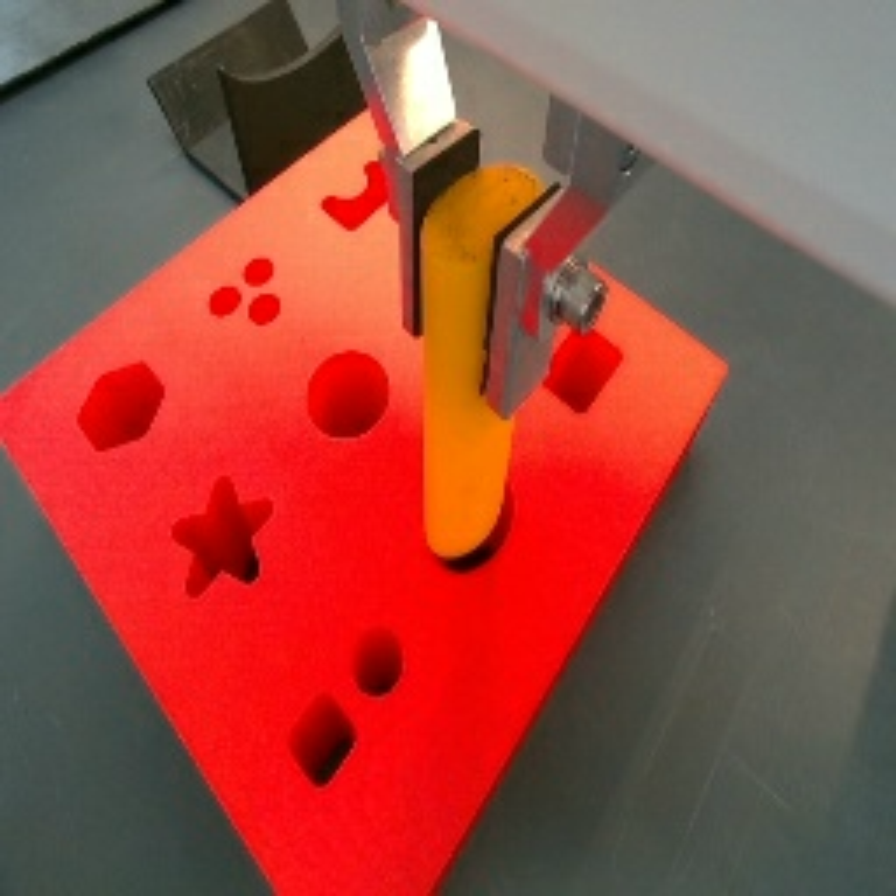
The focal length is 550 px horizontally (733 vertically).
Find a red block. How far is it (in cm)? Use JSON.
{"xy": [351, 701], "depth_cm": 17.8}
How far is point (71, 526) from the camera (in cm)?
20.4
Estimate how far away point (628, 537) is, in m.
0.204
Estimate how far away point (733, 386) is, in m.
0.298
